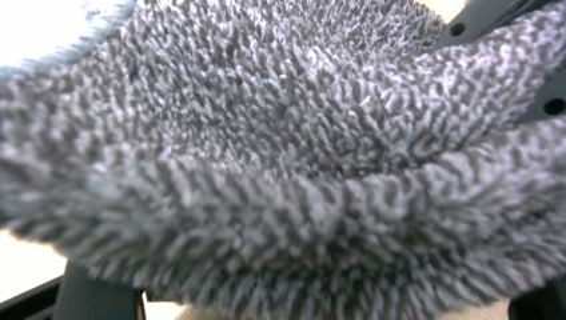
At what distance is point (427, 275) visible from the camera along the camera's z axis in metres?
0.051

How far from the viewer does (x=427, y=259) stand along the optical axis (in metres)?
0.051

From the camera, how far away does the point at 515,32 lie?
0.057 meters
